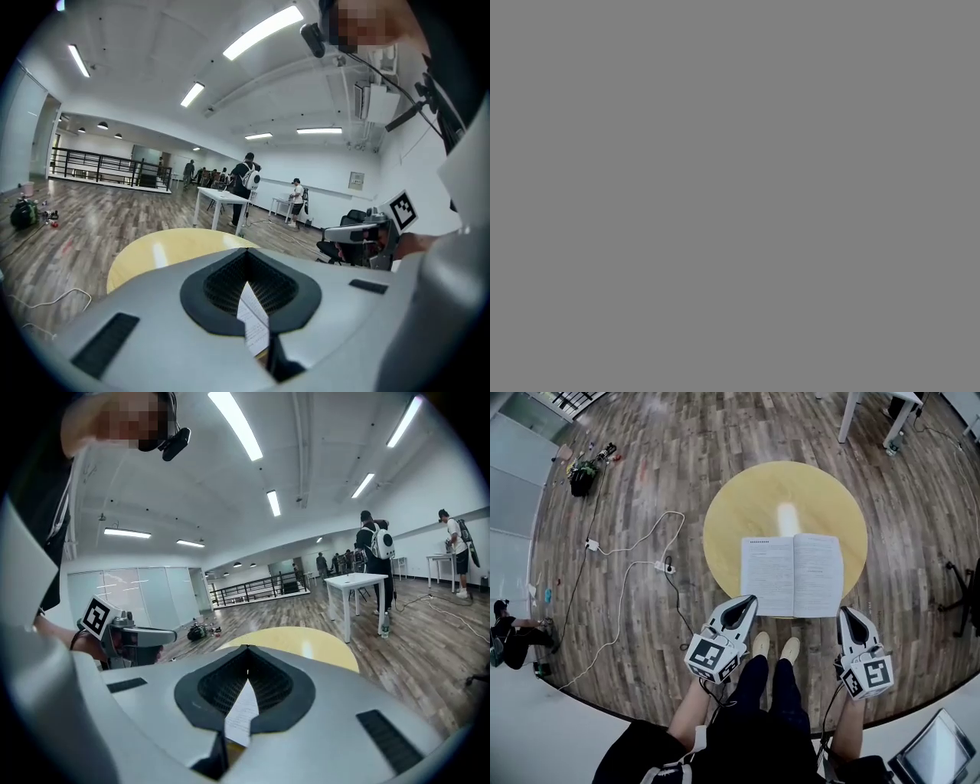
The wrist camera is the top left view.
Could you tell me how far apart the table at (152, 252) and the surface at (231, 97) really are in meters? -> 4.1 meters
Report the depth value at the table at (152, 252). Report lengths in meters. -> 0.3 meters
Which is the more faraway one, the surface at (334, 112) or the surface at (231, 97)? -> the surface at (231, 97)
